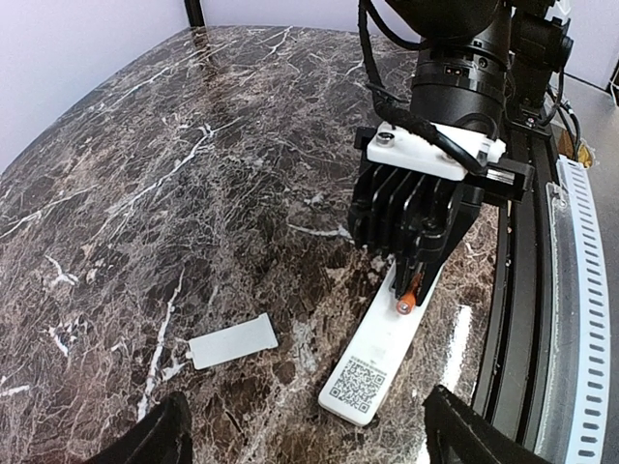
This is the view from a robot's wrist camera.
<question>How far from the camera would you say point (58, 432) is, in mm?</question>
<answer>179 millimetres</answer>
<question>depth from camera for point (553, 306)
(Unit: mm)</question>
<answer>213 millimetres</answer>
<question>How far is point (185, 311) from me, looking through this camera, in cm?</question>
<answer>24.2 centimetres</answer>
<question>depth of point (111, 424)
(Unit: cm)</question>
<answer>18.7 centimetres</answer>
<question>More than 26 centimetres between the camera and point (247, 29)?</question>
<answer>Yep</answer>
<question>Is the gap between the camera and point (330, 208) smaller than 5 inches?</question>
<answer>Nope</answer>
